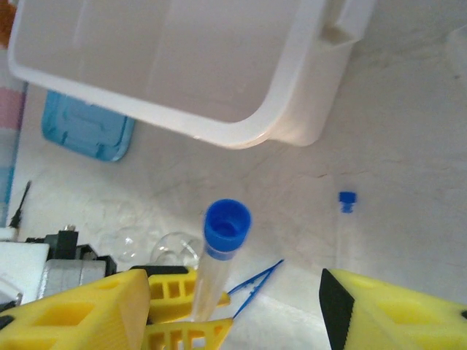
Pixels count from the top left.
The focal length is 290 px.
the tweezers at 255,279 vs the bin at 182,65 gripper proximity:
The tweezers
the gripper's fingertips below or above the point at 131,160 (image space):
Below
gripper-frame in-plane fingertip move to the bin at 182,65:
Left: 70 mm; up: 34 mm
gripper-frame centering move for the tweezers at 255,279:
Right: 26 mm; down: 178 mm
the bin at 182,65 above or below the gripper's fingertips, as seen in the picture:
Above
